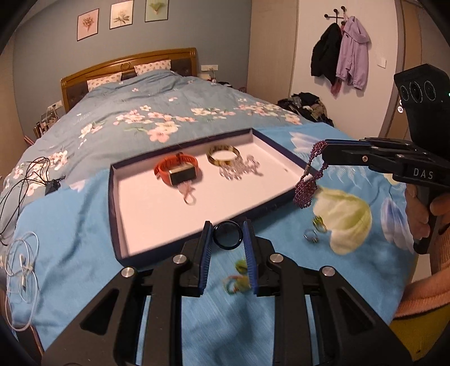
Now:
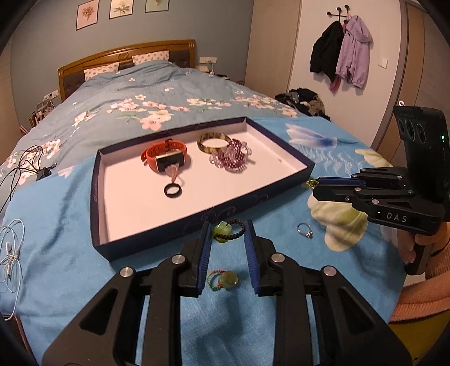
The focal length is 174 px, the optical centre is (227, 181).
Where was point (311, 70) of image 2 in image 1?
[312, 74]
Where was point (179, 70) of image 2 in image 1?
[181, 79]
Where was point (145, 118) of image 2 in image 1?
[152, 130]
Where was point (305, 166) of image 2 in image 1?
[310, 175]
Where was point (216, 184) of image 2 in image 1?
[228, 196]
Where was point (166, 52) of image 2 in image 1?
[168, 61]
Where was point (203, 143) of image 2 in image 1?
[212, 155]
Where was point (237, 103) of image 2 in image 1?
[241, 112]
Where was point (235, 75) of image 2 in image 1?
[237, 82]
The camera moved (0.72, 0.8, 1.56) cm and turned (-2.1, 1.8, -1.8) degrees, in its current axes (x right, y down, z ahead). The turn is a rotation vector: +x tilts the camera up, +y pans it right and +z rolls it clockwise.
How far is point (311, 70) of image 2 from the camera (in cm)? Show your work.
Match in image 1: (312, 74)
Lens distortion: too large to triangulate
Depth ≈ 133.6 cm
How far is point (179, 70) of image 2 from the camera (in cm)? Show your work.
Match in image 1: (181, 79)
Lens distortion: too large to triangulate
Depth ≈ 145.9 cm
